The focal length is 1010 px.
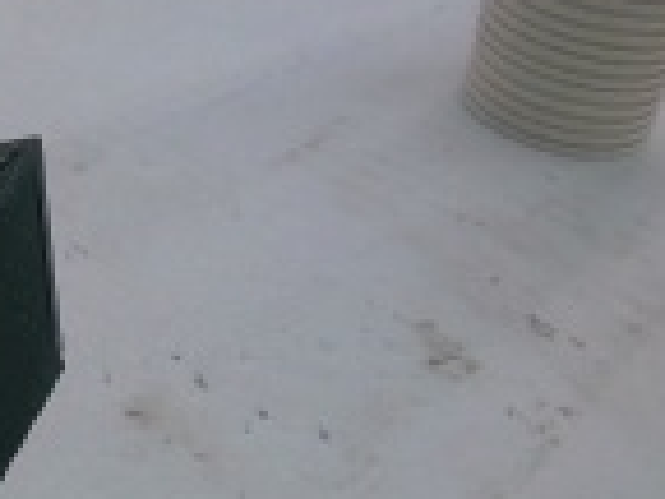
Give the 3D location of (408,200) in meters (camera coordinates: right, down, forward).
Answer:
(0.023, -0.015, 0.307)

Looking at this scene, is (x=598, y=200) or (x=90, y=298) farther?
(x=598, y=200)

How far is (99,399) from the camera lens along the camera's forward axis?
8.60 inches

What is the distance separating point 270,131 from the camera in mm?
329

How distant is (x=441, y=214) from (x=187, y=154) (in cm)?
8.0

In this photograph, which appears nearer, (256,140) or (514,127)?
(256,140)

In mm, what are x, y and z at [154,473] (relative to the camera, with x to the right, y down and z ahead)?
(-36, 45, 205)

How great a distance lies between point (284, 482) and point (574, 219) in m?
0.147

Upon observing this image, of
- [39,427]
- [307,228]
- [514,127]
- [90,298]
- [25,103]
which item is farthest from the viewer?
[514,127]

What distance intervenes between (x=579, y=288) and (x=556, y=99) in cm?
8.3

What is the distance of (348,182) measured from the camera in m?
0.310

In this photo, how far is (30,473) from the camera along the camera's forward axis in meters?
0.200

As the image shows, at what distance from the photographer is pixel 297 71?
1.215ft

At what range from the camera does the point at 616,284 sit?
0.287 meters

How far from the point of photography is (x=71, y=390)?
0.220 m

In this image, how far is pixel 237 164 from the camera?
307mm

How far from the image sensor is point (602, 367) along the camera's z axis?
0.840 ft

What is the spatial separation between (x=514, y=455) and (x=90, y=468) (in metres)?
0.092

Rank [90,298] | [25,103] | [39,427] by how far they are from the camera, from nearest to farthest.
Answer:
[39,427] → [90,298] → [25,103]

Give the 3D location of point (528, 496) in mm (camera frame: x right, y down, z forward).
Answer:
(42, 52, 216)

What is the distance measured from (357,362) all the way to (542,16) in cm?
14.9

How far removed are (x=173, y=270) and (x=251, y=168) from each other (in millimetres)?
59

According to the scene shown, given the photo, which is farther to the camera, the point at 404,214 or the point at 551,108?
the point at 551,108
